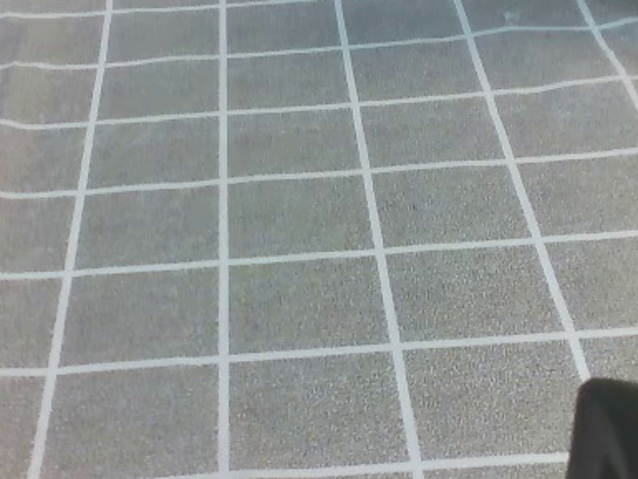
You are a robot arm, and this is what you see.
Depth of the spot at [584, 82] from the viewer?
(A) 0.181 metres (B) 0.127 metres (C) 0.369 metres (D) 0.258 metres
C
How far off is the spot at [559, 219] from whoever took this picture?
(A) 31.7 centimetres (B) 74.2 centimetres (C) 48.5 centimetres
A
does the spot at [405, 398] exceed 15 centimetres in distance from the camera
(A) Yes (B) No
A
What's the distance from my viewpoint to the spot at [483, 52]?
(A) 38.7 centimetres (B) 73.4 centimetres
A
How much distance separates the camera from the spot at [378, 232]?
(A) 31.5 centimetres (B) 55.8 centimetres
A
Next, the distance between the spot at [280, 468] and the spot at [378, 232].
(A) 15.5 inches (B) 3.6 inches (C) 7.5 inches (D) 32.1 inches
B
